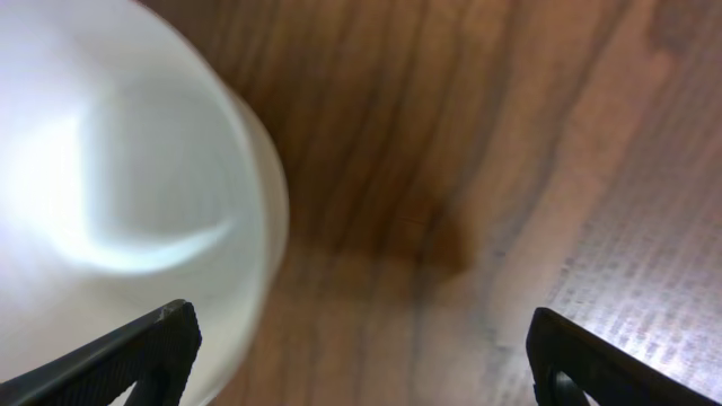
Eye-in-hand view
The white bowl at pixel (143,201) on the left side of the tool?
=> Yes.
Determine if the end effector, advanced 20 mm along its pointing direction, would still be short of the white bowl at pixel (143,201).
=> Yes.
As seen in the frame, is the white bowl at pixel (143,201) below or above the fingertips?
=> Above.
